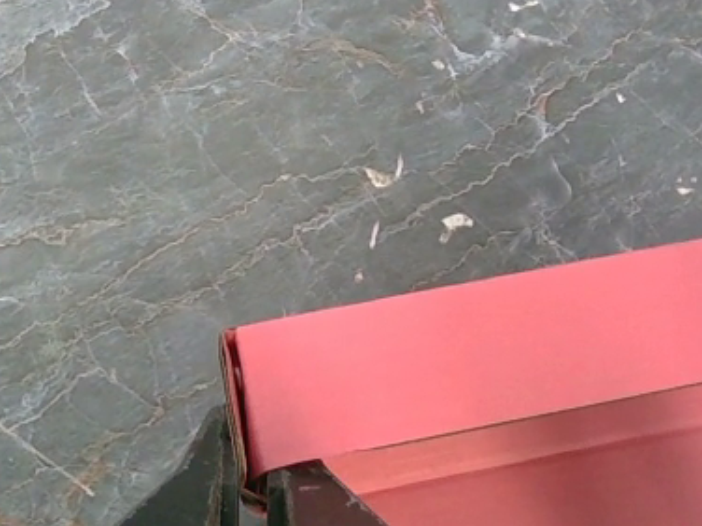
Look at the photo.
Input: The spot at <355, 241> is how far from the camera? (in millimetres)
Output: 206 mm
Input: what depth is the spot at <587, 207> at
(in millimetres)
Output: 214 mm
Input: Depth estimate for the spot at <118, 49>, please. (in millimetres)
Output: 226 mm
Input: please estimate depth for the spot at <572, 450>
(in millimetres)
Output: 191 mm
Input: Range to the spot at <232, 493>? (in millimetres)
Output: 105 mm
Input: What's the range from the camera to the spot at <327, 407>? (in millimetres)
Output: 107 mm
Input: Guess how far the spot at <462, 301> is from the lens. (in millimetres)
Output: 115 mm
